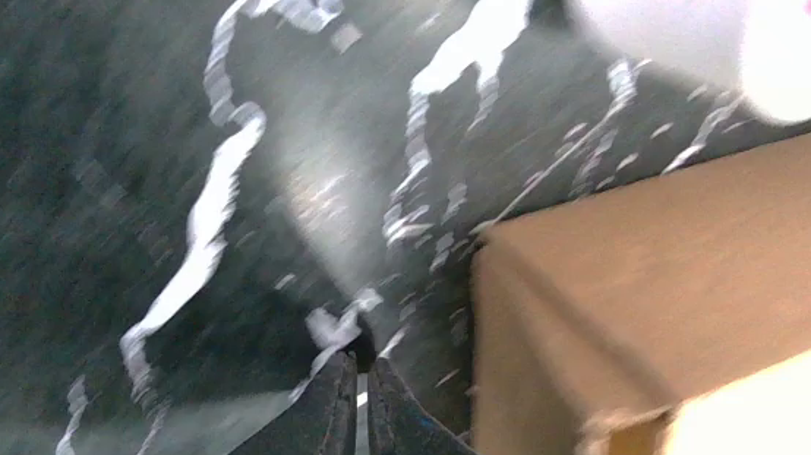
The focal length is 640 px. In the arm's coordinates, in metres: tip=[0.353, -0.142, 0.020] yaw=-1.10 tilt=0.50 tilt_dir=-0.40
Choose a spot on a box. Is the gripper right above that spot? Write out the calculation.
Box: at (740, 312)
Going straight down, the gripper lands at: (356, 363)
Gap right in the picture: about 0.057 m
Gap up in the picture: about 0.030 m
Picture right, in the arm's axes = (cos(yaw), sin(yaw)) = (cos(-1.10), sin(-1.10)) = (0.454, -0.891)
Picture up, in the arm's axes = (-sin(yaw), cos(yaw)) = (0.891, 0.454)
Move = gap right * picture right + gap up * picture up = 0.057 * (0.454, -0.891) + 0.030 * (0.891, 0.454) = (0.053, -0.037) m
New position = tip + move = (0.353, -0.142) + (0.053, -0.037) = (0.406, -0.179) m
Distance to move = sqrt(0.053^2 + (-0.037)^2) = 0.065 m
Lined up (within 0.02 m)? 0.065 >= 0.02, so no
